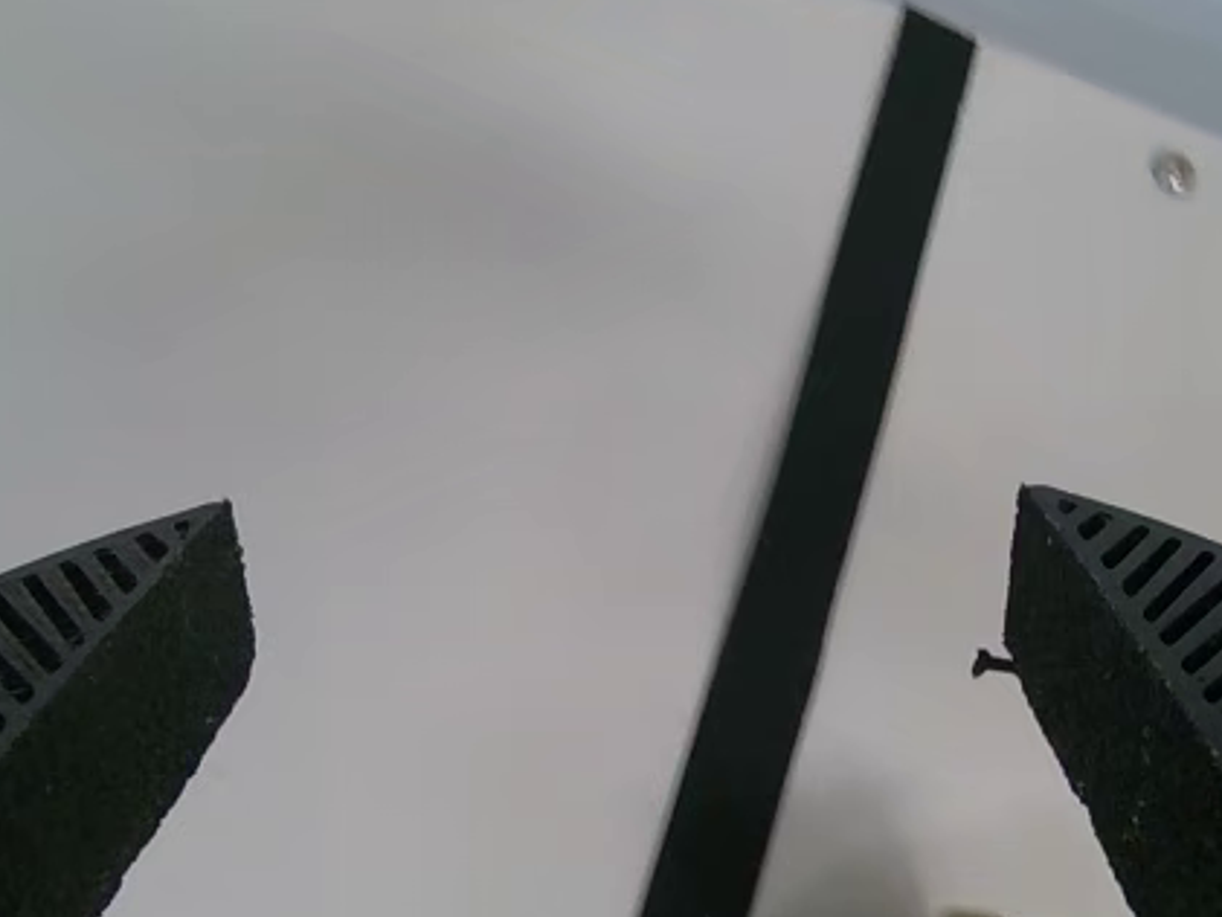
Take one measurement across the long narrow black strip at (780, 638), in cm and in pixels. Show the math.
True span ≈ 2.2 cm
Opposite edges: (729, 623), (821, 650)
Span in the image = sqrt((821 - 729)^2 + (650 - 623)^2) = 96 px
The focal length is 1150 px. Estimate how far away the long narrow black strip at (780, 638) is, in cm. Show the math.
Distance = focal length * true span / span in the image = 1150 * 2.2 / 96 = 26.4 cm
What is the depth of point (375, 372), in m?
0.264
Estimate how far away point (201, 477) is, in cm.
25.0
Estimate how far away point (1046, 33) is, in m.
0.358
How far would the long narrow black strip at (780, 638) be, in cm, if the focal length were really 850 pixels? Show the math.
Distance = focal length * true span / span in the image = 850 * 2.2 / 96 = 19.5 cm
